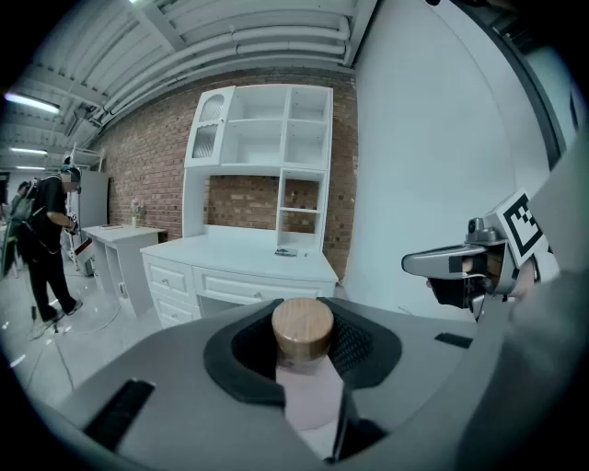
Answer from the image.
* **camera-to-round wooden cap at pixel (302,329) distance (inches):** 2.7
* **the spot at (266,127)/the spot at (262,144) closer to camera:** spot at (266,127)
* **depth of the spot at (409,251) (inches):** 19.1
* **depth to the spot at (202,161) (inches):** 30.1
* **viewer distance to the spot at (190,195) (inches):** 34.8
